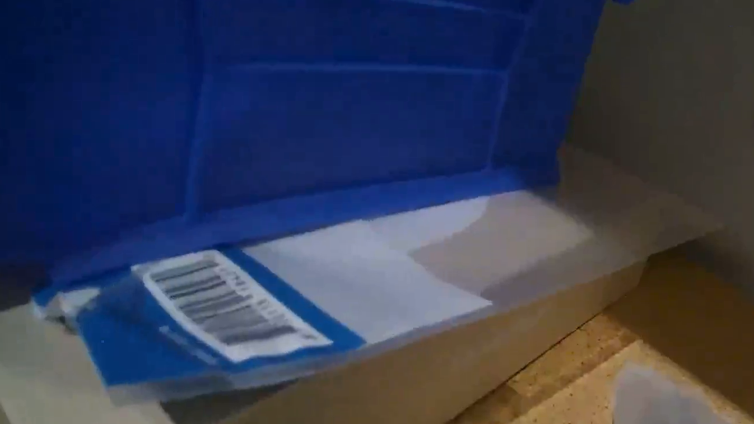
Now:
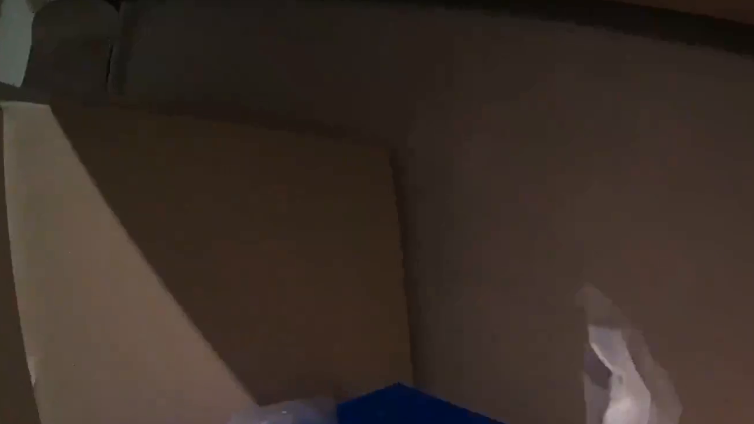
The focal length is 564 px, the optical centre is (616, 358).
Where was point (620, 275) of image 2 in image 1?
out of view
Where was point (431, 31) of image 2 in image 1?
out of view
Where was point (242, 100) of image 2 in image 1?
out of view
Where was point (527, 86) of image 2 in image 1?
out of view
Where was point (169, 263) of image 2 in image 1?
out of view
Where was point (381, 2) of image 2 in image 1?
out of view
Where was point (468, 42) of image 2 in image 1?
out of view
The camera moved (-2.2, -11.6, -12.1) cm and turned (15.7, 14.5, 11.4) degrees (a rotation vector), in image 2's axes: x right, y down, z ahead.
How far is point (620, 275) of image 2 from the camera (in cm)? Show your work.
Same point in image 1: out of view, so can't triangulate
Estimated depth ≈ 38.5 cm
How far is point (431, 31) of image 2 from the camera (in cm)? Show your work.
Same point in image 1: out of view, so can't triangulate
Estimated depth ≈ 38.5 cm
